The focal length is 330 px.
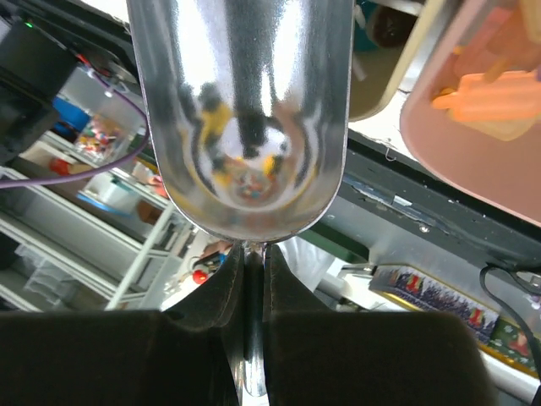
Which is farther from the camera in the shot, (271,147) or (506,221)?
(506,221)

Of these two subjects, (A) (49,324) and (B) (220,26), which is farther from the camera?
(B) (220,26)

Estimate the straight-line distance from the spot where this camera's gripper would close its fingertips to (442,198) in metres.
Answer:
0.17

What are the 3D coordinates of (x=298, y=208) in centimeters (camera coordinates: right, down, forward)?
(0.8, 0.1, 10.8)

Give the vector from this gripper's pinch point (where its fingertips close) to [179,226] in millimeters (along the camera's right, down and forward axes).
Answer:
(-664, 135, 2238)

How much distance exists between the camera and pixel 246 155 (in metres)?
0.10

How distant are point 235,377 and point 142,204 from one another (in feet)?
7.63

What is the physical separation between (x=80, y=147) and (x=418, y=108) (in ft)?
2.70

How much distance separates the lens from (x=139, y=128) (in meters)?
0.66

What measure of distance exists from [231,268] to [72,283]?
8.226ft

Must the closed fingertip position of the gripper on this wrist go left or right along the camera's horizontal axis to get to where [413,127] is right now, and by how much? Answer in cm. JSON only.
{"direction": "right", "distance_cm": 5.2}

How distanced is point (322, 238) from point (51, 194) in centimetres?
225.6

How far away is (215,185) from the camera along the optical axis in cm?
10.3

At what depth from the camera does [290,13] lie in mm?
77

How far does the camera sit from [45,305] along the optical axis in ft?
6.87

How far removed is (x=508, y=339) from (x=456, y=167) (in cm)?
55.8

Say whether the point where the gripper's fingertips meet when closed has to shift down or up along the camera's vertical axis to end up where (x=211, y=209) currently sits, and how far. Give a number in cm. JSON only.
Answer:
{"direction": "up", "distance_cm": 1.8}

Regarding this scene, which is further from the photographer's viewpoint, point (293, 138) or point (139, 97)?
point (139, 97)

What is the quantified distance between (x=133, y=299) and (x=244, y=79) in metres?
2.36

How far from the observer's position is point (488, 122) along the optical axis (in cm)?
11.5

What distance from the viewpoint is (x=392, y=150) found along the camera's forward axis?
0.22 meters

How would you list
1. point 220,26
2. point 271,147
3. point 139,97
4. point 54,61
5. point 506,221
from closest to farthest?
point 220,26, point 271,147, point 506,221, point 54,61, point 139,97

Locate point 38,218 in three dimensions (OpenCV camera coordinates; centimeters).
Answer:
(-162.6, 9.6, 227.6)

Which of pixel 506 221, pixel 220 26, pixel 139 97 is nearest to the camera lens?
pixel 220 26

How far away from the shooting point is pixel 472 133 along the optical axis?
12.0 centimetres

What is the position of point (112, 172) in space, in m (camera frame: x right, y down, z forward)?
(-1.035, -0.204, 2.125)

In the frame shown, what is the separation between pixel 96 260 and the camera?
2.21 meters
